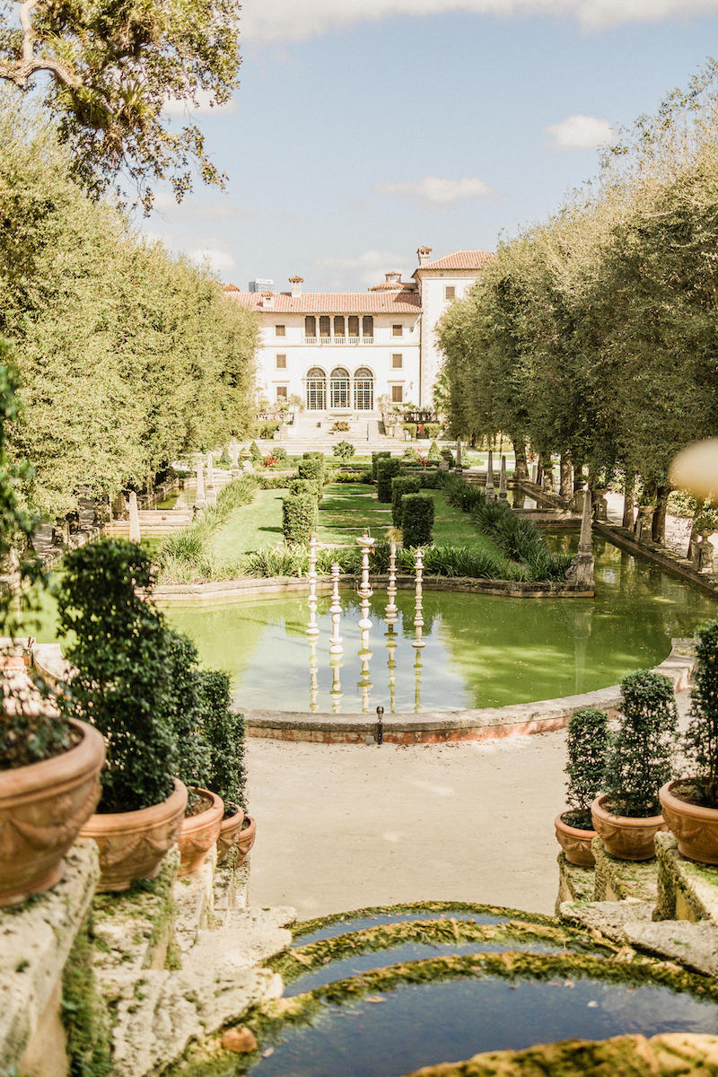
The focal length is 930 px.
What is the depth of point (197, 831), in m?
4.000
